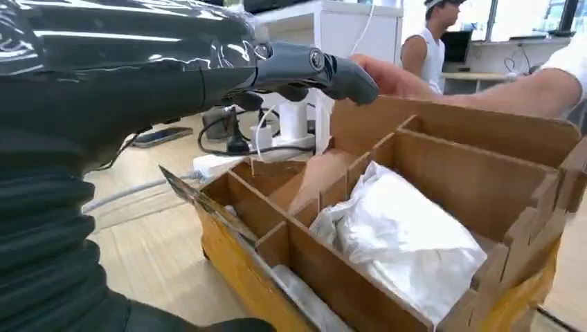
Input: Which one is closer up, the surface at 230,304 or the surface at 181,207?
Output: The surface at 230,304.
Input: Say how far the surface at 254,150 is from the surface at 216,277. I need it in metres. Round it.
Output: 0.25m.
Input: Compute the norm of the vector from the surface at 204,176 to the surface at 181,207. I need it in metres. Round it.
Output: 0.07m.
Input: Tell me the distance from the viewpoint to the surface at 204,176. I need it in metres. Round it.
Output: 0.44m.
Input: closest to cam between the surface at 358,130 and the surface at 254,150?
Output: The surface at 358,130.
Input: Distance between the surface at 358,130 and the surface at 376,133 please
I need it in metres. Round it.
Output: 0.02m.
Input: Where along the depth axis is the surface at 216,277, counting from the camera in metres? Round it.
Output: 0.26m.
Input: I need to know: is the surface at 376,133 over 0.5m from the camera? Yes or no?
Output: No.
